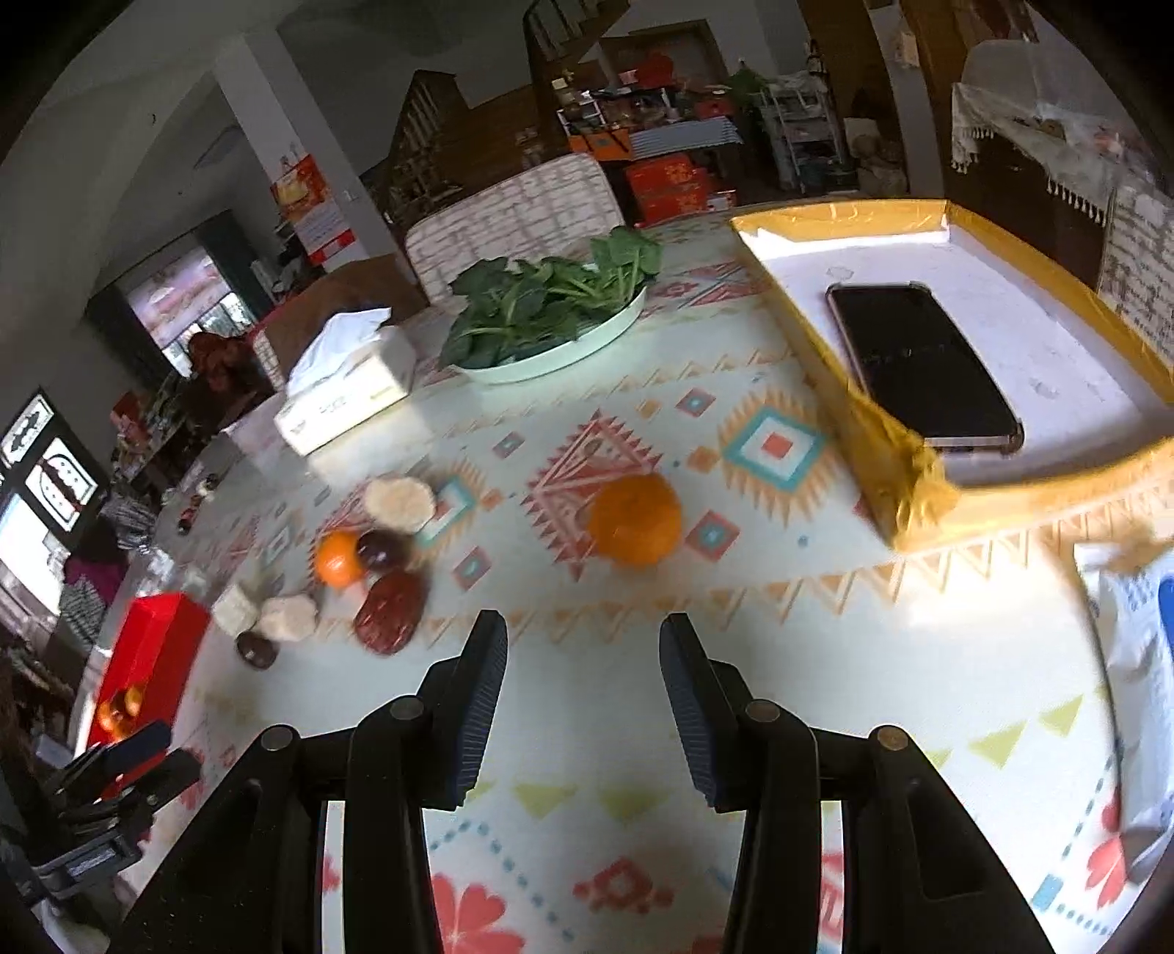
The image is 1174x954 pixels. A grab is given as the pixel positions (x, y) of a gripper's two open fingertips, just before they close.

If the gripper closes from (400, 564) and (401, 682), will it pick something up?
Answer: No

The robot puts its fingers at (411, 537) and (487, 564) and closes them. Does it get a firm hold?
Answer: No

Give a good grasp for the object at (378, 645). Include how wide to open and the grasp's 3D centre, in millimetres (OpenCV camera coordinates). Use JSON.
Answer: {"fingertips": [[349, 647], [457, 584]], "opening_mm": 72, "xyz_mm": [-88, 54, 202]}

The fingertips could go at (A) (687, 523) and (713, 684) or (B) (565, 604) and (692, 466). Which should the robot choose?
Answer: B

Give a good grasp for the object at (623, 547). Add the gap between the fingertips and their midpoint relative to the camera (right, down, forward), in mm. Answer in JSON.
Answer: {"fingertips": [[583, 534], [712, 526]], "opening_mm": 56, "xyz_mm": [26, 10, 181]}

